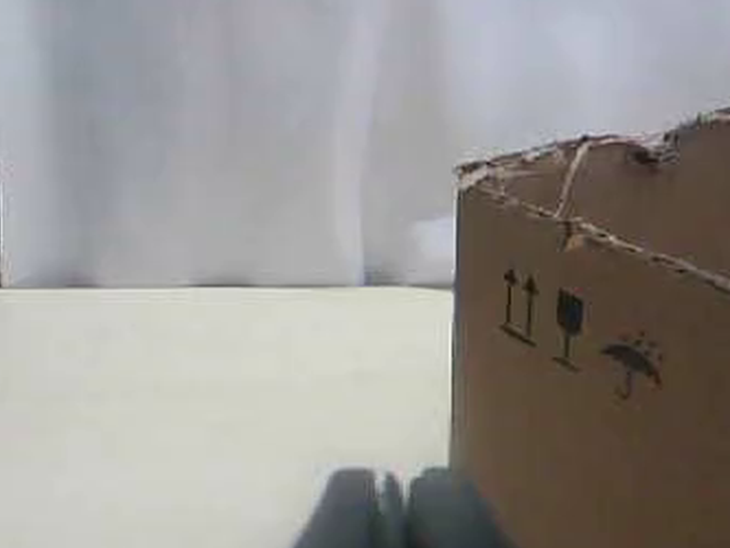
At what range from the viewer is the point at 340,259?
703 millimetres

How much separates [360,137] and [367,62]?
0.154 feet

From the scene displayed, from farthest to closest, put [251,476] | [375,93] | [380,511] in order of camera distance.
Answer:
[375,93] → [251,476] → [380,511]

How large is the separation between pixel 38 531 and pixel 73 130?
11.22 inches

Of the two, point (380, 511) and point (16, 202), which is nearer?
point (380, 511)

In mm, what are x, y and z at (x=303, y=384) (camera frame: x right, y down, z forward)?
(-34, 61, 590)

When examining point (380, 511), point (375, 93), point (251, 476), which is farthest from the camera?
point (375, 93)

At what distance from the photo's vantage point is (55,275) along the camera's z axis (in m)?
0.717

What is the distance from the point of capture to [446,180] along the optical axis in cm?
68.1

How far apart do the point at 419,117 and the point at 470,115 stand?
31mm

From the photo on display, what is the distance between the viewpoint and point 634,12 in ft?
2.081

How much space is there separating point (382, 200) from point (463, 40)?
11.5cm

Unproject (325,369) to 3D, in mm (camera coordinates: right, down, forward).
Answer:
(-22, 54, 604)

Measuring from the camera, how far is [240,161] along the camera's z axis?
67.8cm

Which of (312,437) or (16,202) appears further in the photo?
(16,202)

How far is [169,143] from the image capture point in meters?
0.676

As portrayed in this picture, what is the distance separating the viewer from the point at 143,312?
0.675 metres

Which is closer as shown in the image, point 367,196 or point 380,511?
point 380,511

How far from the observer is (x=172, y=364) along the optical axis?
2.012 feet

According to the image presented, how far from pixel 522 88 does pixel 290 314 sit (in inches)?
7.82

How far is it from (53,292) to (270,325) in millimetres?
151

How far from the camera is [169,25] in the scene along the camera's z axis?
2.118 feet

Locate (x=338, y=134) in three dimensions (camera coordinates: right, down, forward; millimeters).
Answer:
(-16, -85, 665)
